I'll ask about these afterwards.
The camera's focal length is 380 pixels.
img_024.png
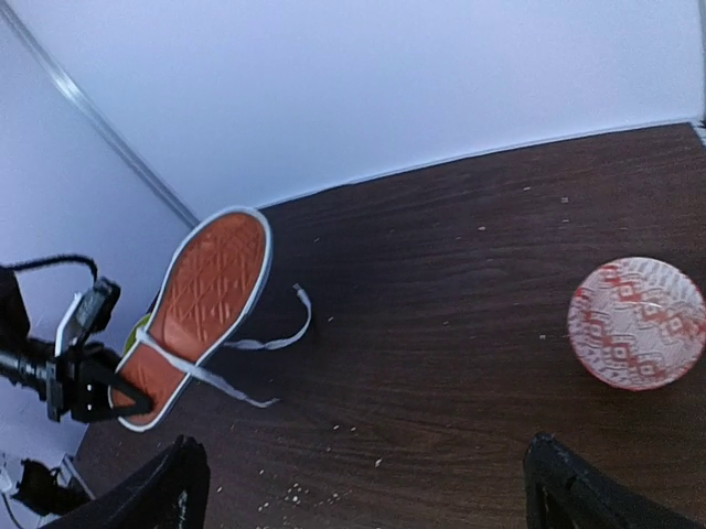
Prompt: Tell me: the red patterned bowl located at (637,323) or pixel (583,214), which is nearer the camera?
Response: red patterned bowl located at (637,323)

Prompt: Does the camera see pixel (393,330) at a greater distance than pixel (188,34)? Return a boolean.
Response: false

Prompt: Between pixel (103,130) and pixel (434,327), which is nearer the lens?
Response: pixel (434,327)

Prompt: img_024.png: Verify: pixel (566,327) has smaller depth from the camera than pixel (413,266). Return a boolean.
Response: true

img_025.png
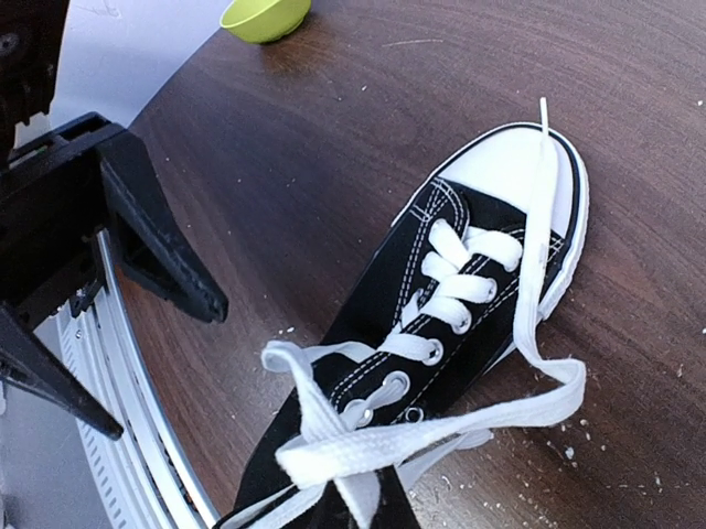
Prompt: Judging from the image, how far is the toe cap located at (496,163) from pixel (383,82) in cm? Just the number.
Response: 15.3

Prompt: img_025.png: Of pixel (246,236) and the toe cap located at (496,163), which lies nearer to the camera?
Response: toe cap located at (496,163)

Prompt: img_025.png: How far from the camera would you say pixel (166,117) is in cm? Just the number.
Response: 41.7

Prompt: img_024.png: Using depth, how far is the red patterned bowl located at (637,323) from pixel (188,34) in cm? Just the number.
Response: 76.1

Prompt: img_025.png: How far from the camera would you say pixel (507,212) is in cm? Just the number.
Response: 14.7

